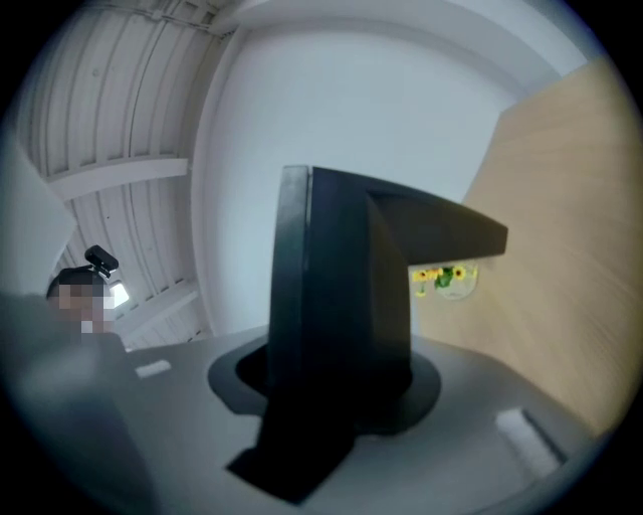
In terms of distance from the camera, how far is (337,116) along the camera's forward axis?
559mm

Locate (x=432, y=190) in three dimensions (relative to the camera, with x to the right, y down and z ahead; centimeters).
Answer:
(47.6, -28.0, 54.7)

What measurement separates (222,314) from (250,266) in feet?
4.39

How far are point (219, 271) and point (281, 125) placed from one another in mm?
1475

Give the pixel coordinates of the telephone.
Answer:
(337, 312)

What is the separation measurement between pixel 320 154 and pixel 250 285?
1.19 metres

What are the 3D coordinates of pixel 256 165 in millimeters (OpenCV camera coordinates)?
(-412, -556, 820)

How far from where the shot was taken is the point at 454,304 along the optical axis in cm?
34.6

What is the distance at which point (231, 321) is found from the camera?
6.043 ft

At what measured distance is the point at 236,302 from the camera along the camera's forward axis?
1547 mm

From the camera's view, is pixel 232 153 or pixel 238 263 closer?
pixel 232 153

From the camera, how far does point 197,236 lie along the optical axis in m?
1.27

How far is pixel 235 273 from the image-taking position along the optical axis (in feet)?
4.34

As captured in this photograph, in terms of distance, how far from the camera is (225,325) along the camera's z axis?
6.667ft

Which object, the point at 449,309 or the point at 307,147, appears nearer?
the point at 449,309

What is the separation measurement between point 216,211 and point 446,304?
1.58 metres

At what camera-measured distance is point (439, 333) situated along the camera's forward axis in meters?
0.34

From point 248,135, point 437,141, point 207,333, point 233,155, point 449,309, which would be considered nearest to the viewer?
point 449,309
